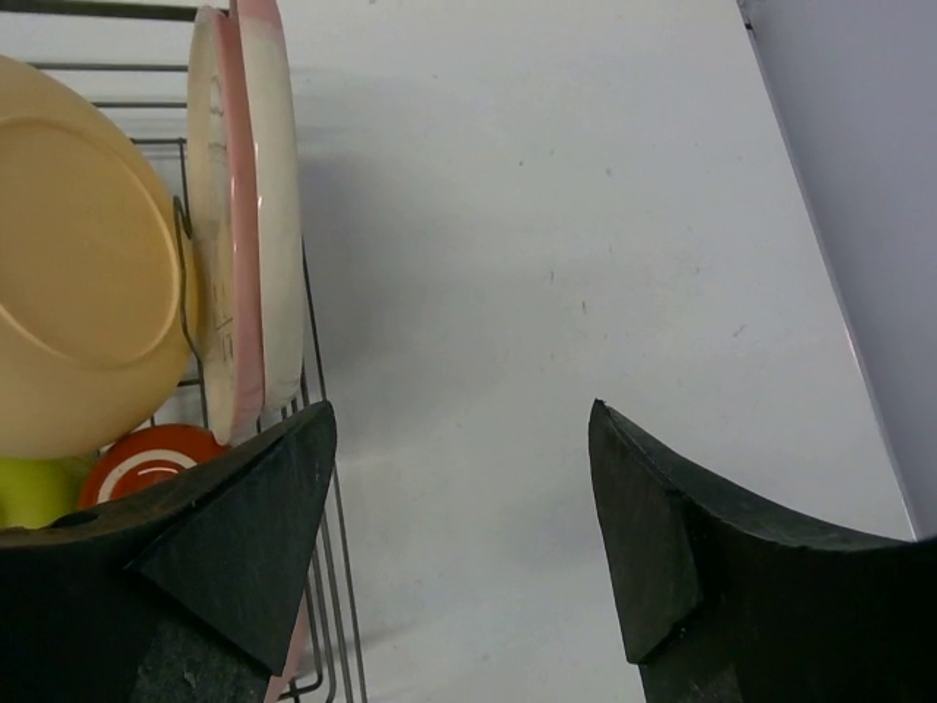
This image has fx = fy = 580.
[request] how far ahead along the gripper direction is the pink plate near <236, 394>
[reply] Approximately 0.056 m.
[request] how far left or right do the fingers have to go to be in line with the dish rack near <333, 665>
[reply] 0.087 m to the left or so.
[request] The gripper needs to line up with the pink plate near <236, 394>; what side-to-side move does that take?
[reply] Maybe 0.097 m to the left.
